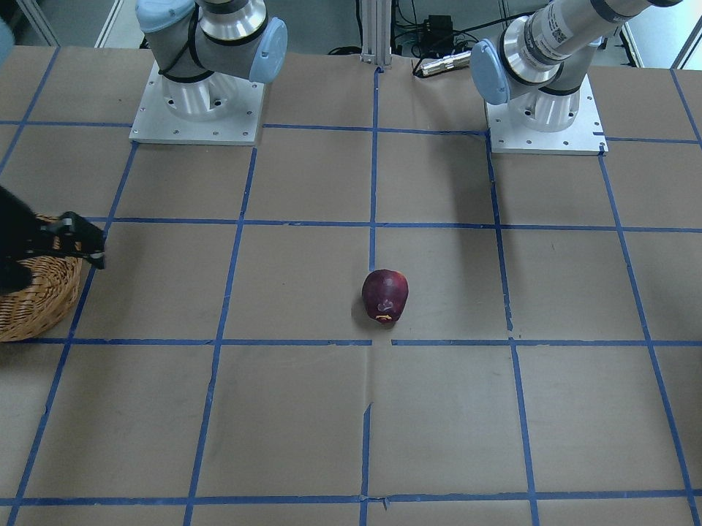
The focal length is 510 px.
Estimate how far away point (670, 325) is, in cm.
89.9
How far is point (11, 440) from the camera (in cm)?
74.9
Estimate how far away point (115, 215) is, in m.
0.95
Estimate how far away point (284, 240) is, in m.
0.95
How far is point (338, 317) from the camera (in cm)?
87.0
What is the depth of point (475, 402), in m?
0.81
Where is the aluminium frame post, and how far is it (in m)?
(375, 14), 1.089 m
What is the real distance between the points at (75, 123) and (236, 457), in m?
0.80
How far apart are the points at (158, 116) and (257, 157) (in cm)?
23.3
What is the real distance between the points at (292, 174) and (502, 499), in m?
0.71
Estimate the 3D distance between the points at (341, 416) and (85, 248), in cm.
42.0
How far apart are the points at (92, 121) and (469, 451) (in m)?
1.00
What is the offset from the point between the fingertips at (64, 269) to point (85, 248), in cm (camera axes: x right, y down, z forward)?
6.3, -2.6, -5.6
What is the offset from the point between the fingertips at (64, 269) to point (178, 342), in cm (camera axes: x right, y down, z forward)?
6.6, 12.1, 17.6
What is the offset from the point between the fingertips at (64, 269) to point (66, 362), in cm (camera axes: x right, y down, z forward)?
-10.0, 14.9, 15.0
